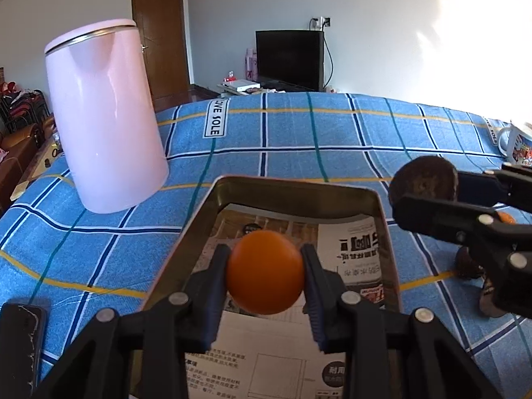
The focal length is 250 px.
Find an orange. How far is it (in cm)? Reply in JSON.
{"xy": [263, 265], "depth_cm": 9.7}
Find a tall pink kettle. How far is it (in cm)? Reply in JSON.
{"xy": [106, 122], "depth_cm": 21.5}
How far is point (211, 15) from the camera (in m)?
2.73
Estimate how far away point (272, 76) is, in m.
1.91
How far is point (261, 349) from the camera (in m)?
0.14
